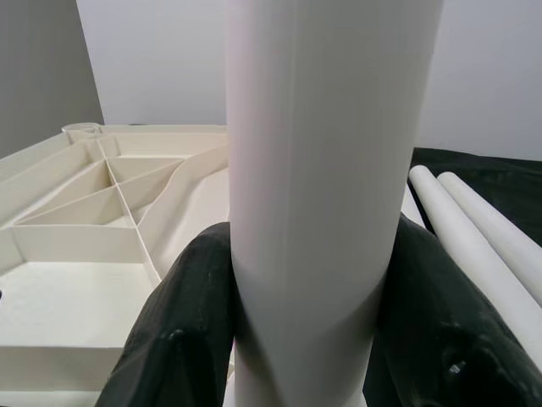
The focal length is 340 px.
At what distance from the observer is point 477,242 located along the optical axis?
0.880 ft

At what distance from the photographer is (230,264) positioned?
70 millimetres

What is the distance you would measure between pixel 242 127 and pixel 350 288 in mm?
35

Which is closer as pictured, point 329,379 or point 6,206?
point 329,379

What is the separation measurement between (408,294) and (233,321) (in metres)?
0.04

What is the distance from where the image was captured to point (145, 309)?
6.1 cm

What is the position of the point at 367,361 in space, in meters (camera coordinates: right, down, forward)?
(0.023, 0.038, 0.080)

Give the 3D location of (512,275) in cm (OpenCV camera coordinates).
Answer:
(16.6, 5.2, 23.3)

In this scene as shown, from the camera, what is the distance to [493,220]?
0.30m

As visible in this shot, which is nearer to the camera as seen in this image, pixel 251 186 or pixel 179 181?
pixel 251 186

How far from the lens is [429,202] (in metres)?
0.34

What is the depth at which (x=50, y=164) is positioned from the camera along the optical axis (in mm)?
378

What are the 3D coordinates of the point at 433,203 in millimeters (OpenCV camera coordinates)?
(159, 4, 336)

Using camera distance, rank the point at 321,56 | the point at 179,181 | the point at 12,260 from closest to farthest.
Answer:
the point at 321,56 → the point at 12,260 → the point at 179,181

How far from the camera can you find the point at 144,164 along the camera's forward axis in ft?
1.36

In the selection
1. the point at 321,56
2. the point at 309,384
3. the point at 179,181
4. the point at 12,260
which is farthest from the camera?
the point at 179,181

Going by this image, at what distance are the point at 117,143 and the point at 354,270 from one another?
0.48 m

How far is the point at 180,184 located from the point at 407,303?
31.9 cm

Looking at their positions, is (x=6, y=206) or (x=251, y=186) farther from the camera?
(x=6, y=206)

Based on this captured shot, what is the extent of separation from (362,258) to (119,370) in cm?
4.6

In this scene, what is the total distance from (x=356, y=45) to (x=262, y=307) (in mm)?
49

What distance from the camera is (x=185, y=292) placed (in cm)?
5.9

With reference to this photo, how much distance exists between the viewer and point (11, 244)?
0.786 ft
